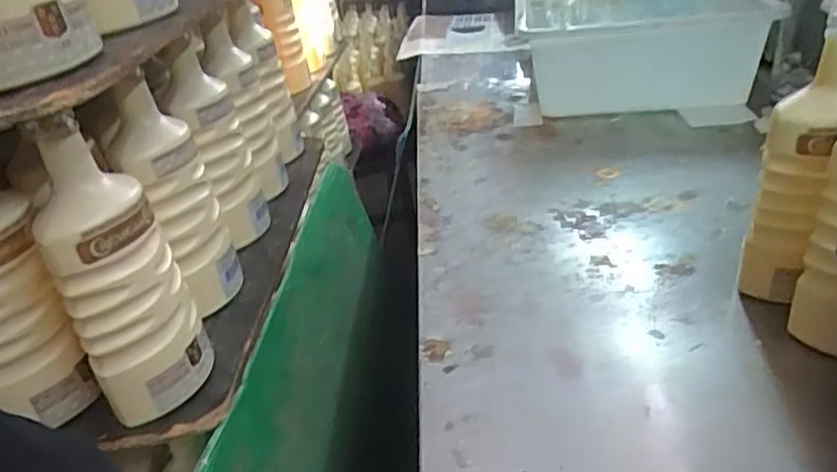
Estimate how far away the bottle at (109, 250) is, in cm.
49.5
